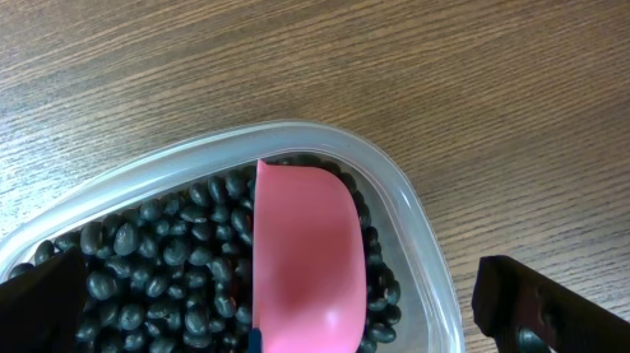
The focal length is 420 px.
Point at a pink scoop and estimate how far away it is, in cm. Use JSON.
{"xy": [309, 251], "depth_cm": 13.1}
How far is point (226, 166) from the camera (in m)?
0.138
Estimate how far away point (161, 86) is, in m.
0.212
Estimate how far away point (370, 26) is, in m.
0.205
